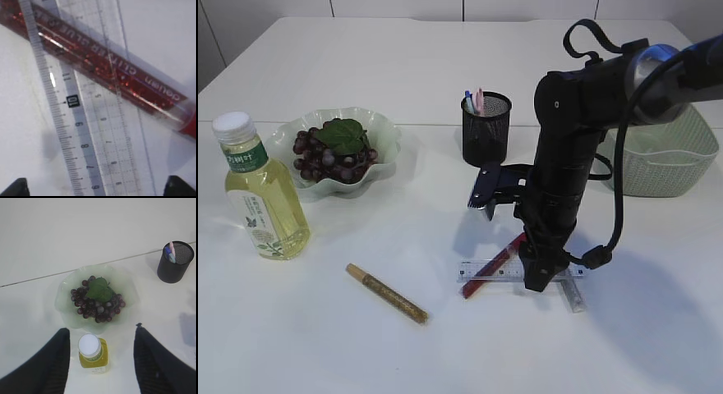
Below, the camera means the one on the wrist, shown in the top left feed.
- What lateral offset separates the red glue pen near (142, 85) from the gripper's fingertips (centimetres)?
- 1.9 cm to the right
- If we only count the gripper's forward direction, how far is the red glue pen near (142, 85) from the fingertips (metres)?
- ~0.009 m
